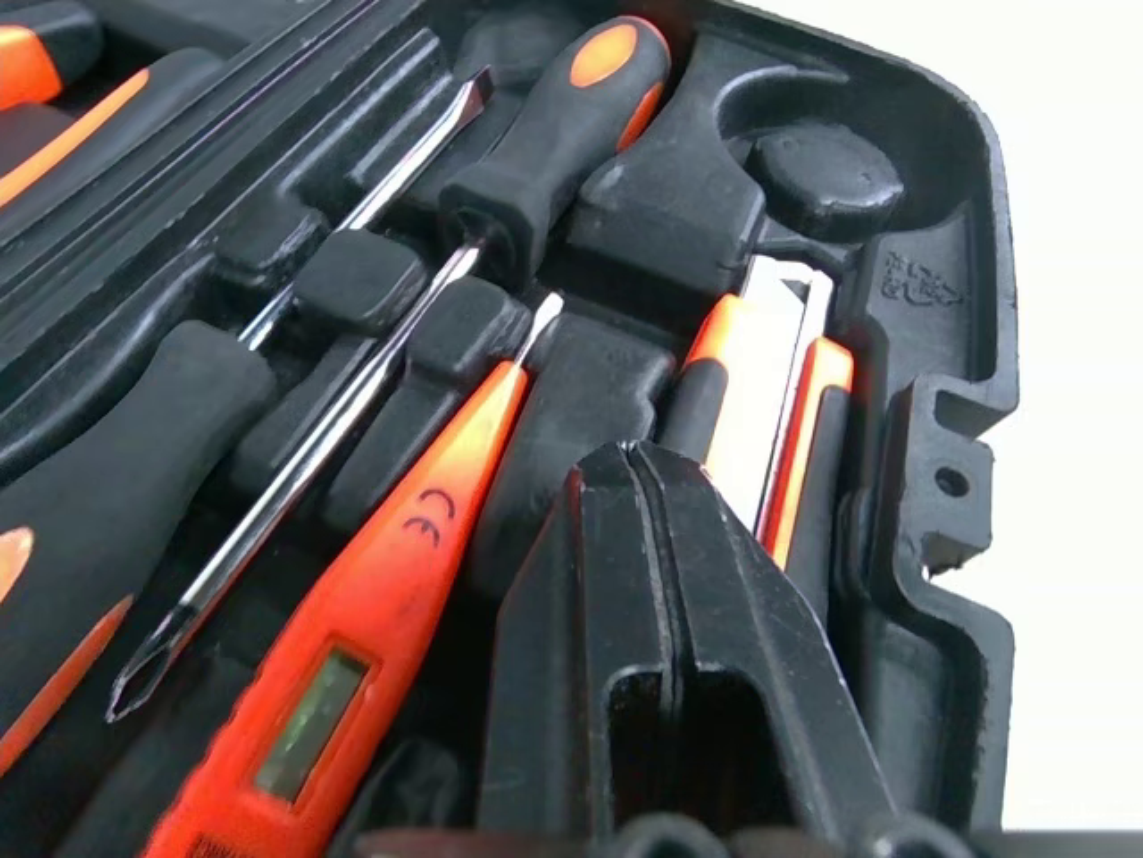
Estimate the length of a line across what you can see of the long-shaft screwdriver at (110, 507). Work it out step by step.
True size ≈ 1.9 cm
Endpoints: (43, 463), (165, 544)
Apparent size = √((165 - 43)² + (544 - 463)²) = 146 px
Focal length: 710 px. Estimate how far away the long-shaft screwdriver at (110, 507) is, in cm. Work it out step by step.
Distance = focal length · true size / apparent size = 710 · 1.9 / 146 = 9.2 cm
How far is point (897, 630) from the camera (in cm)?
9.7
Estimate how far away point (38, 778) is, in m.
0.09
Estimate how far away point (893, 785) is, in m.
0.09
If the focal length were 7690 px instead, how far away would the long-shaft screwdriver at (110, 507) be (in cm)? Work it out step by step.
Distance = focal length · true size / apparent size = 7690 · 1.9 / 146 = 100.1 cm
